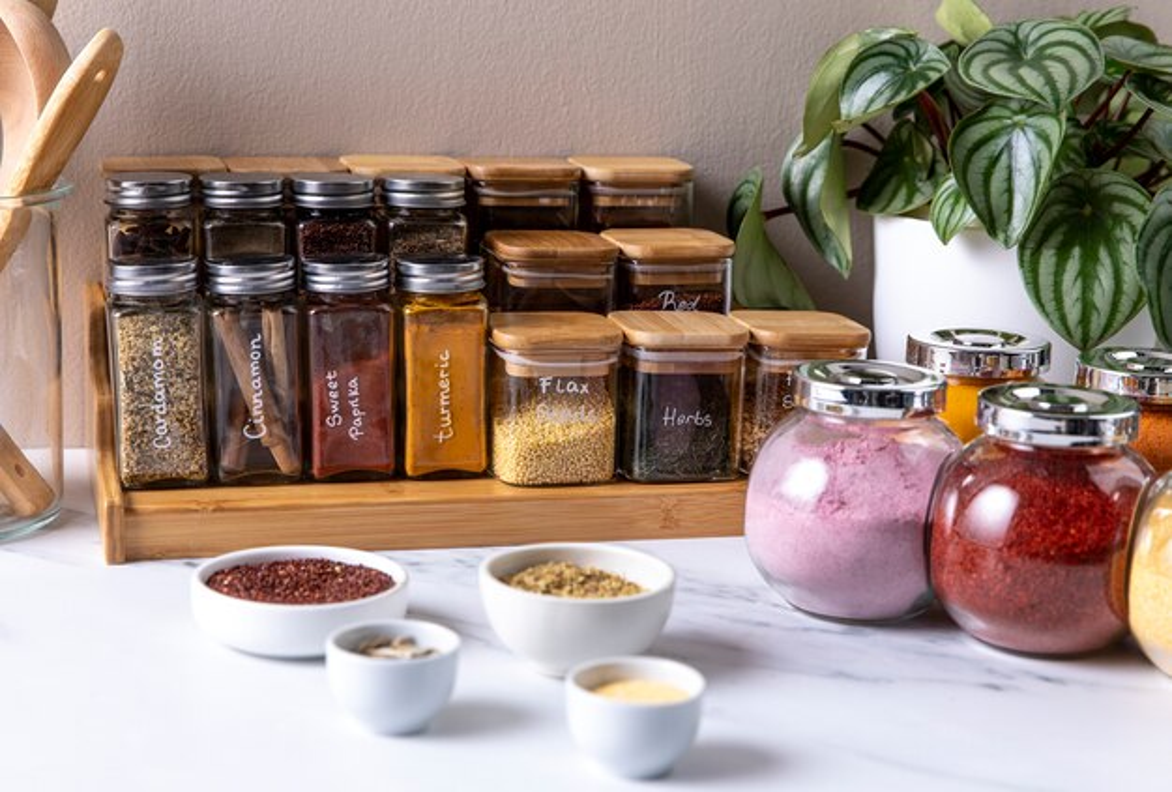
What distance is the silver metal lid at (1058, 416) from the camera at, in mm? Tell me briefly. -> 979 mm from the camera.
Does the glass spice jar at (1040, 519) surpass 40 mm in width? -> Yes
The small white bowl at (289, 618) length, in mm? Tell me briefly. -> Estimated 88 mm.
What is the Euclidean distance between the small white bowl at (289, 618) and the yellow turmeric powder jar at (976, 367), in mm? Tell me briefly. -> Roughly 350 mm in a straight line.
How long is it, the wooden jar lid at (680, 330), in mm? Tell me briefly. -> Best guess, 66 mm.
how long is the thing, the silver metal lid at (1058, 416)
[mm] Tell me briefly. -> Looks like 67 mm.
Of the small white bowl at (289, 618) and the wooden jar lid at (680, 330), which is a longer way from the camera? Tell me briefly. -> It's the wooden jar lid.
